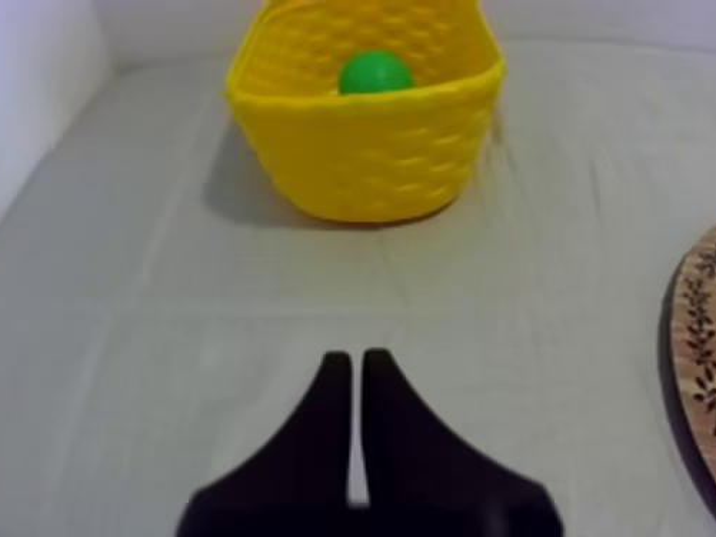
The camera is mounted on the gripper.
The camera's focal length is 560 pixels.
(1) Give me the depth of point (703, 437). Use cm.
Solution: 25.6 cm.
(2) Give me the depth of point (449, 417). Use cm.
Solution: 30.4 cm.
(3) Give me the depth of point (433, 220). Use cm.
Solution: 41.9 cm.
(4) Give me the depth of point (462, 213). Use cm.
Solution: 42.1 cm.
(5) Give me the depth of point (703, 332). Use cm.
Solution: 30.6 cm.
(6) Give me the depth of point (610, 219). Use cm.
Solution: 39.7 cm.
